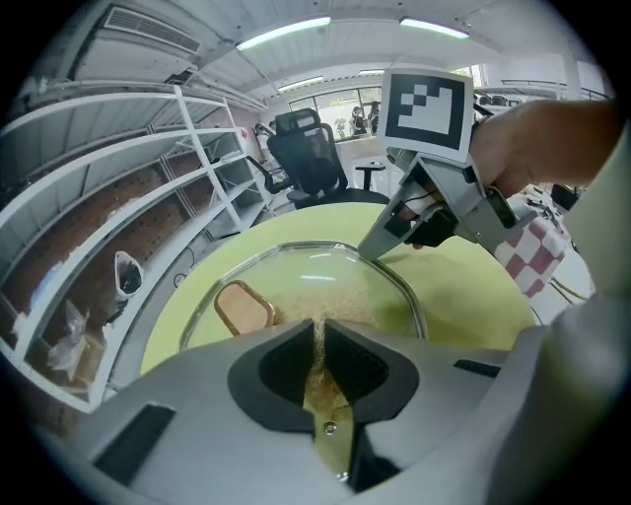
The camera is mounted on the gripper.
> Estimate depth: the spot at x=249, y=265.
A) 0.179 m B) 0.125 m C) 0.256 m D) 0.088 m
C
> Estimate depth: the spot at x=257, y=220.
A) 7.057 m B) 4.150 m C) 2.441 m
C
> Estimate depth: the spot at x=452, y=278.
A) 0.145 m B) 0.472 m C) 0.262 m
A
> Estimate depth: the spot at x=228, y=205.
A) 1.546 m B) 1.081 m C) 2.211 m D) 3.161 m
A
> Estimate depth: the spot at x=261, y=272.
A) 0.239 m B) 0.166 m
A
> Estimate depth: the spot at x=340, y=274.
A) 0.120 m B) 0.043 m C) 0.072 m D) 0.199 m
D
